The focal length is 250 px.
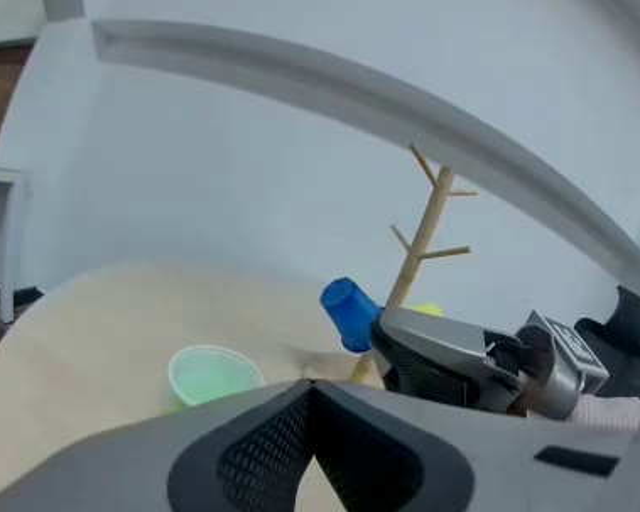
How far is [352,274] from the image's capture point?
37.29 inches

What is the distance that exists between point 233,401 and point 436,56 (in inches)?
40.85

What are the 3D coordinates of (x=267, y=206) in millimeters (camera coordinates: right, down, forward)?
(-193, -181, 916)

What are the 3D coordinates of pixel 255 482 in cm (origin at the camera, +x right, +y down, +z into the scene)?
(-2.0, 7.3, 6.5)

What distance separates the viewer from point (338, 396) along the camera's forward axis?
0.291ft

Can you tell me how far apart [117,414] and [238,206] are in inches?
32.64

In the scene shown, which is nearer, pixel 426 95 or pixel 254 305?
pixel 254 305

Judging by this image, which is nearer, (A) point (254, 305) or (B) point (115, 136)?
(A) point (254, 305)

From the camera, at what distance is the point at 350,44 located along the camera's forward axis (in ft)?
2.260

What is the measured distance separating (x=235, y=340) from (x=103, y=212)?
3.445 ft

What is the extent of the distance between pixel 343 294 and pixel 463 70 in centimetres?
91.8

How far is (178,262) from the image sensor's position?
57.4cm

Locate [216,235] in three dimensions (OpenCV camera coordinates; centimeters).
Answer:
(-39.3, -7.7, 92.8)

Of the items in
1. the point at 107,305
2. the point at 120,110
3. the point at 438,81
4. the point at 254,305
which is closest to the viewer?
the point at 107,305

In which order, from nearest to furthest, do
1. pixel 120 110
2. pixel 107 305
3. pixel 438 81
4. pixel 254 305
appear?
1. pixel 107 305
2. pixel 254 305
3. pixel 438 81
4. pixel 120 110

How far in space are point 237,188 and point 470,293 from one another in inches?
39.75

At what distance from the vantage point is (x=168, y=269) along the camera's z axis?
1.670 feet

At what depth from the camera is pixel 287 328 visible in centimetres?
47.4

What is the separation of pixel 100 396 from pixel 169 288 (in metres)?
0.288

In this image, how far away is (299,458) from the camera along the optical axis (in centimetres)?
8.9

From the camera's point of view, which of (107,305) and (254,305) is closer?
(107,305)

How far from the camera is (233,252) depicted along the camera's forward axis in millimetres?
936

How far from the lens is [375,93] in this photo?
0.845 metres
